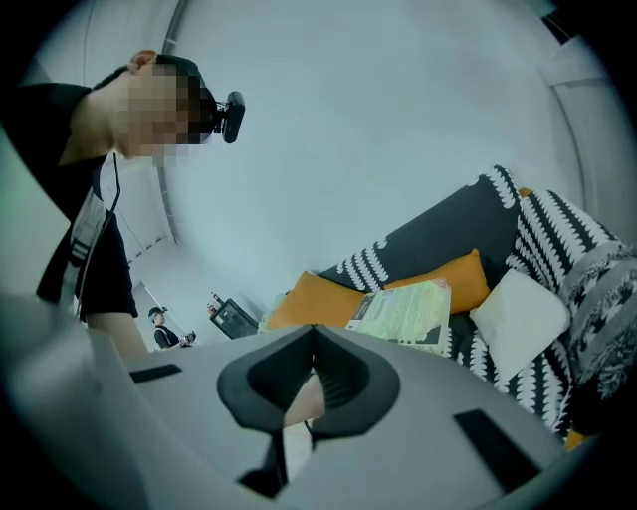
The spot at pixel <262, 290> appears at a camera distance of 158.8 centimetres.
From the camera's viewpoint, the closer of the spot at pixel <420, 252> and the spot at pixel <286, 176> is the spot at pixel <420, 252>.
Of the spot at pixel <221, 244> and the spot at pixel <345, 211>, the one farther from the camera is the spot at pixel <221, 244>.
